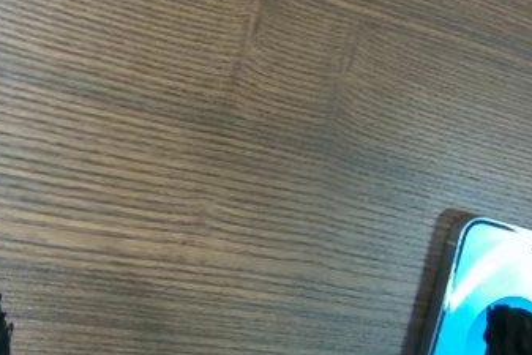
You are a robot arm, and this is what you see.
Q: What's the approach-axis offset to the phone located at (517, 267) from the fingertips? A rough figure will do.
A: The phone located at (517, 267): 9 cm.
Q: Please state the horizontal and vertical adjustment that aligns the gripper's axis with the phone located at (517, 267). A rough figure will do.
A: The sideways and vertical offset from the gripper's axis to the phone located at (517, 267) is 10 cm right and 6 cm down.
